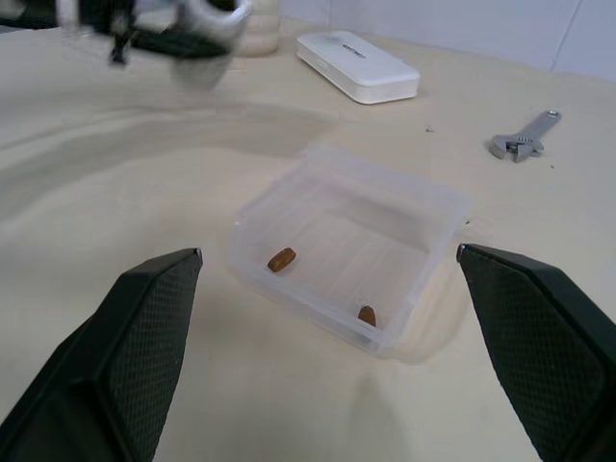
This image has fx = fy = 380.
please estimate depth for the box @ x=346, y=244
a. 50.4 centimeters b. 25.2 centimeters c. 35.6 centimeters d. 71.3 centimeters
b
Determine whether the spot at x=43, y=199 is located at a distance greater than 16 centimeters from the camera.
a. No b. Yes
b
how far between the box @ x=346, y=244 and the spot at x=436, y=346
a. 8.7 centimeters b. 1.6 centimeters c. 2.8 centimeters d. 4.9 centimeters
a
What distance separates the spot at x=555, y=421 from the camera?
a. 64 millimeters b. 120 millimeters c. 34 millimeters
a
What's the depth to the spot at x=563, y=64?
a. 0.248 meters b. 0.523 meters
b
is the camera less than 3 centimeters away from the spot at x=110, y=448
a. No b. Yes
a
